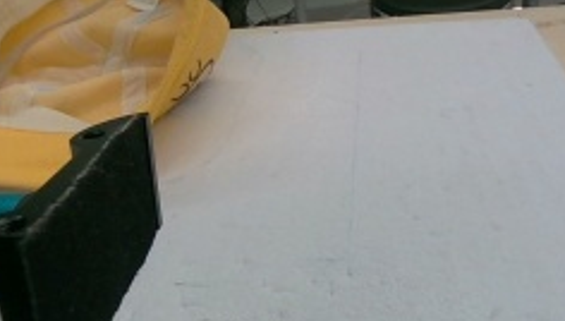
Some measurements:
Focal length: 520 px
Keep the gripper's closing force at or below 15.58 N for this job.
<question>How far does the camera sit from the point at (281, 305)? In centimeters, please. Just the number.</question>
<answer>18.9</answer>
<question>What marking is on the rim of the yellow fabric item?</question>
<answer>Dark handwritten marks</answer>
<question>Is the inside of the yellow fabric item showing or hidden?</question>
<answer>Showing</answer>
<question>Looking at this photo, what's the depth of the point at (432, 154)? In centimeters, please. Just the number.</question>
<answer>24.9</answer>
<question>How far away does the point at (542, 20) sit from the point where this was shot? In centimeters, please. Just the number.</question>
<answer>40.7</answer>
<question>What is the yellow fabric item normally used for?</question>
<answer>Wearing on the head</answer>
<question>What's the camera's distance to the hat at (34, 37)? In centimeters, please. Just the number.</question>
<answer>35.7</answer>
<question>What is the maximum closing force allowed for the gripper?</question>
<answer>15.58 N</answer>
